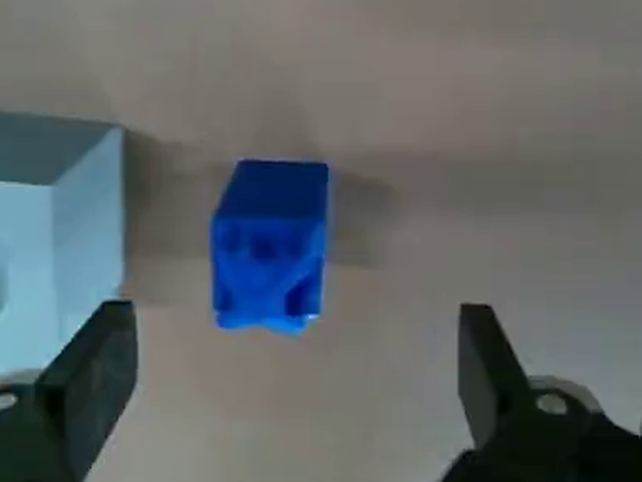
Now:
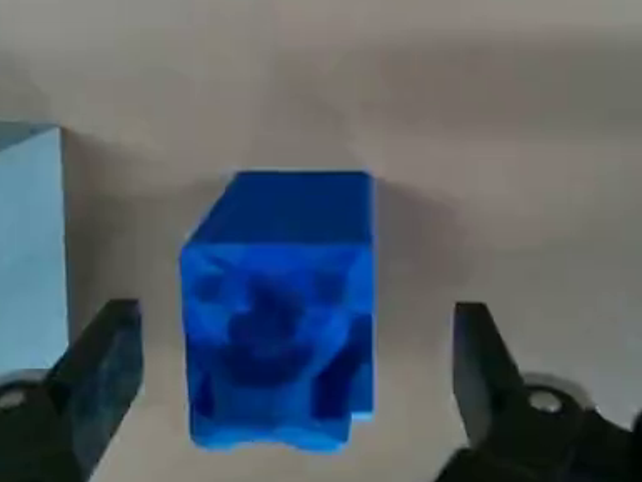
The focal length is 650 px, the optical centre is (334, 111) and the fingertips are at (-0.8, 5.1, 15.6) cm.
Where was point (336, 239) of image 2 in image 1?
[303, 213]
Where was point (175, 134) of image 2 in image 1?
[200, 132]
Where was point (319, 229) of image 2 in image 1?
[293, 207]
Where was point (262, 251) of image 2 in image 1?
[260, 220]
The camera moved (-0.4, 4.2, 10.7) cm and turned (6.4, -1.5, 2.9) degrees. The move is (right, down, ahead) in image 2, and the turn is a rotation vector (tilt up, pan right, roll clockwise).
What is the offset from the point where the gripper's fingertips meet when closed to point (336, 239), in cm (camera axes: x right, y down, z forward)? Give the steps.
Match in image 1: (303, 213)
Lens distortion: small
With the camera's turn undone = (303, 213) rotated by (-6.4, 1.5, -2.9) degrees = (327, 290)
Disparity in y = 290 - 239 = 51 px
Pixels from centre = 290 - 111 = 179 px
Depth = (focal length × move down - pixels from centre × move ahead) / disparity = (650 × 4.2 - 179 × 10.7) / 51 = (2730 - 1915.3) / 51 = 814.7 / 51 = 16.0 cm
Right of the camera = (x - centre x) × depth / focal length = (336 - 334) × 16.0 / 650 = 0.0 cm
Down from the camera = (y - centre y) × depth / focal length = (239 - 111) × 16.0 / 650 = 3.2 cm
From the fingertips = (right, down, depth) - fingertips = (0.0, 3.2, 16.0) - (-0.8, 5.1, 15.6) = (0.8, -1.9, 0.4) cm
Is that point where the fingertips would close? no
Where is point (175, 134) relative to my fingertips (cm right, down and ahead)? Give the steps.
Match in image 1: (200, 132)
Lens distortion: small
With the camera's turn undone = (200, 132) rotated by (-6.4, 1.5, -2.9) degrees = (219, 211)
Disparity in y = 211 - 134 = 77 px
Pixels from centre = 211 - 111 = 100 px
Depth = (focal length × move down - pixels from centre × move ahead) / disparity = (650 × 4.2 - 100 × 10.7) / 77 = (2730 - 1070) / 77 = 1660 / 77 = 21.6 cm
Right of the camera = (x - centre x) × depth / focal length = (175 - 334) × 21.6 / 650 = -5.3 cm
Down from the camera = (y - centre y) × depth / focal length = (134 - 111) × 21.6 / 650 = 0.8 cm
From the fingertips = (right, down, depth) - fingertips = (-5.3, 0.8, 21.6) - (-0.8, 5.1, 15.6) = (-4.5, -4.3, 6.0) cm
Is that point where the fingertips would close? no
